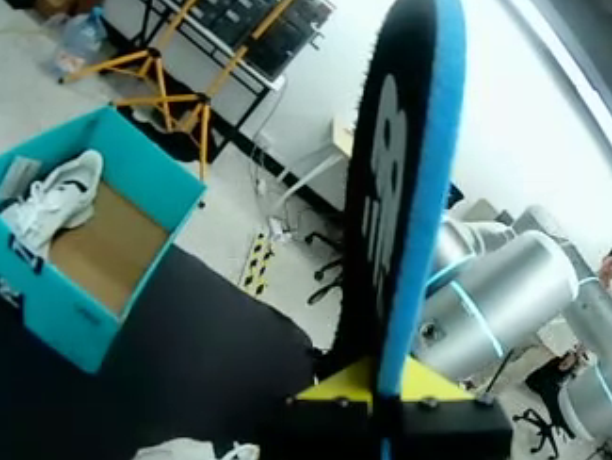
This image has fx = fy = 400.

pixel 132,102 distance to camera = 8.1 ft
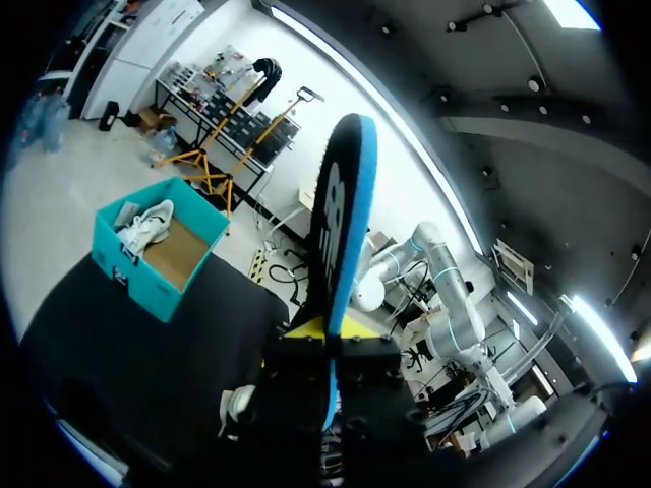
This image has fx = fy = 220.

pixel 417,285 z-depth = 14.8 ft
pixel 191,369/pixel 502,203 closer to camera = pixel 191,369
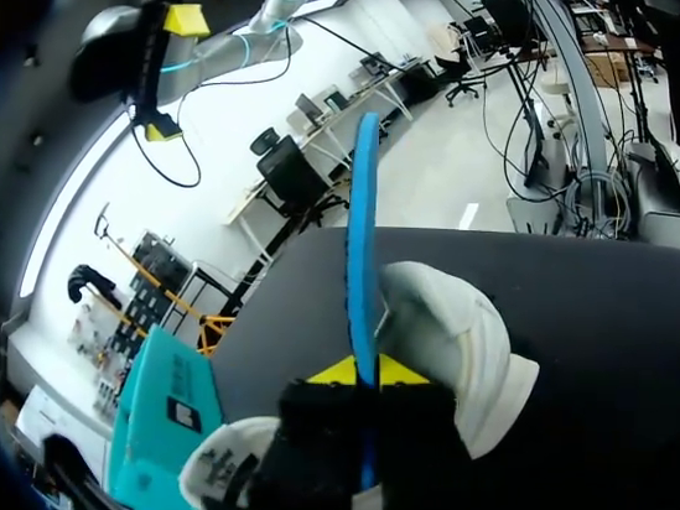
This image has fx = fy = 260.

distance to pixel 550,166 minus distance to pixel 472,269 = 1.6 ft
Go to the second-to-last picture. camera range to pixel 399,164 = 11.1 ft
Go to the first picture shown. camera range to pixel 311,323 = 7.8 ft
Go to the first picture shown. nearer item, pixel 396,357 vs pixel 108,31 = pixel 396,357
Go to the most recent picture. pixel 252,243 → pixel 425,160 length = 7.3 ft
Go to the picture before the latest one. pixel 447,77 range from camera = 6.9 ft
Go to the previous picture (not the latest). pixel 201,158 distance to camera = 7.6 ft
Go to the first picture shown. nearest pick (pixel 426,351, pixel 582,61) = pixel 426,351
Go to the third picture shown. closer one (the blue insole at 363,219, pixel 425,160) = the blue insole at 363,219
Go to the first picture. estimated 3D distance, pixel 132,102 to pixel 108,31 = 4.4 ft
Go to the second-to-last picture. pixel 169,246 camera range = 1.9 ft
